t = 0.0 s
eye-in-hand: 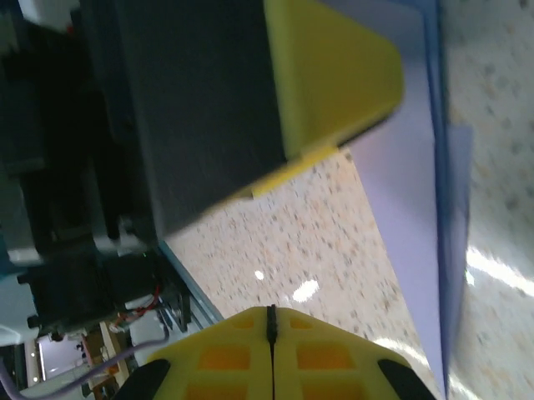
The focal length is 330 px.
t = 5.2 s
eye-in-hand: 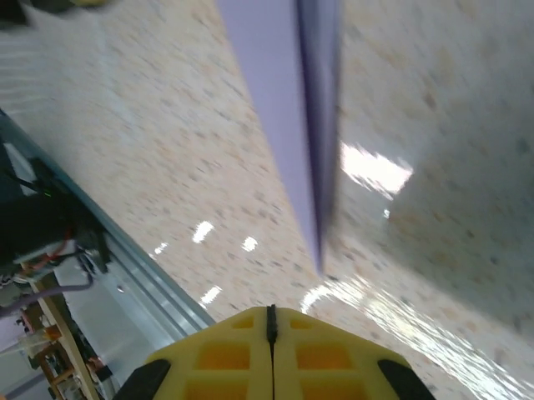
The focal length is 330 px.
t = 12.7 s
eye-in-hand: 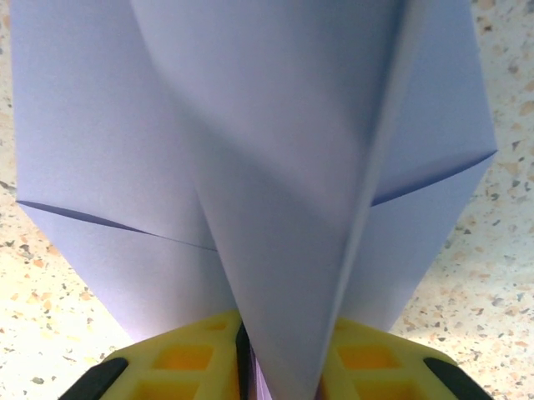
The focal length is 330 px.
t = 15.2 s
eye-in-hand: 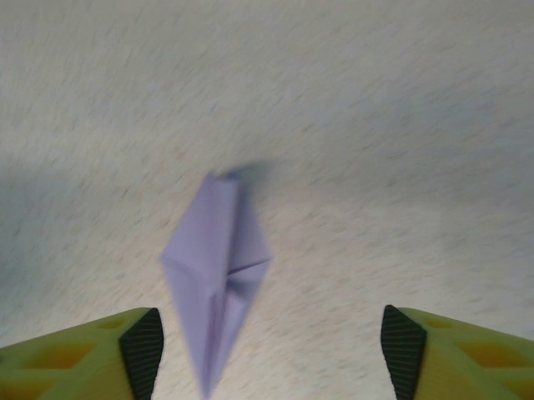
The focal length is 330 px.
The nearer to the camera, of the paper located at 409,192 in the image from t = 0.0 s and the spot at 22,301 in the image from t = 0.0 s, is the paper located at 409,192 in the image from t = 0.0 s.
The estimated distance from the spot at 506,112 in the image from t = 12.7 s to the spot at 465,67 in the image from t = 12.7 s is 1.5 cm.
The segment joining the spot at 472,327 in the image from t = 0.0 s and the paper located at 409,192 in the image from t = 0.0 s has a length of 5.2 cm.
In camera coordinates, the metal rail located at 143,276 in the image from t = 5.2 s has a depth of 29.4 cm.
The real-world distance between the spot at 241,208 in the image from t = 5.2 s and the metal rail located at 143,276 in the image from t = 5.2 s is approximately 18.6 cm.
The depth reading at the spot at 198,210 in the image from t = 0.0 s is 7.0 cm.
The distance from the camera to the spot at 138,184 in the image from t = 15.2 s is 35.3 cm.
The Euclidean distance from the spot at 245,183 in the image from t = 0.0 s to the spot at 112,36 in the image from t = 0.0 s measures 4.6 cm.
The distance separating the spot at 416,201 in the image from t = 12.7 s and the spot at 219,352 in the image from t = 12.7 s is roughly 5.5 cm.
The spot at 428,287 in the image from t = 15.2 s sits 29.1 cm from the camera.
